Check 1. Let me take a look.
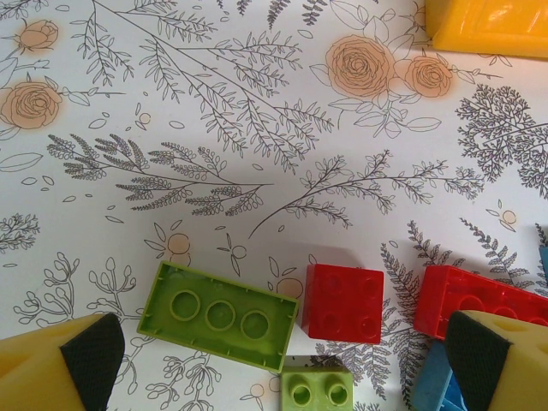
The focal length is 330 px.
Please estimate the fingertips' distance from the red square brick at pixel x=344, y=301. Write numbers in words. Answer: six centimetres
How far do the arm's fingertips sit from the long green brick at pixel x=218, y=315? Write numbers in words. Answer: six centimetres
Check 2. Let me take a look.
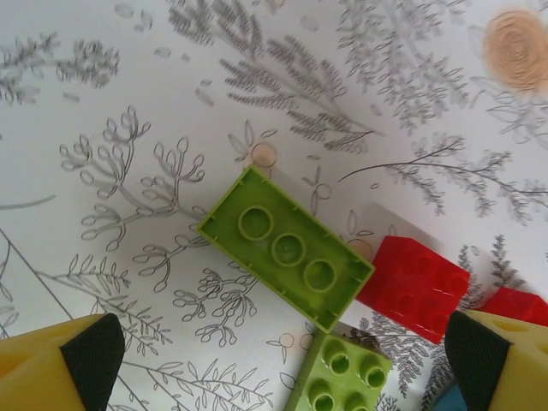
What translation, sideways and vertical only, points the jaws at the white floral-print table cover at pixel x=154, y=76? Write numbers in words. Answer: left: five centimetres and up: six centimetres
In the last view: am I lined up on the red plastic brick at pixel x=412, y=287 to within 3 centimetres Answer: nope
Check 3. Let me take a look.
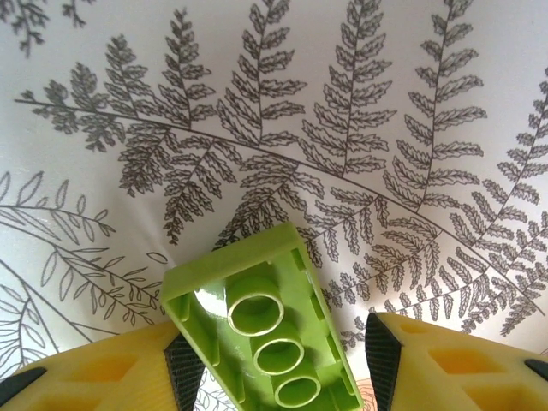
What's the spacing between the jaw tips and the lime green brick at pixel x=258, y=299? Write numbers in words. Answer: two centimetres
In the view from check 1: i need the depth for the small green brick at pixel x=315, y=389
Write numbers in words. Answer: fifteen centimetres
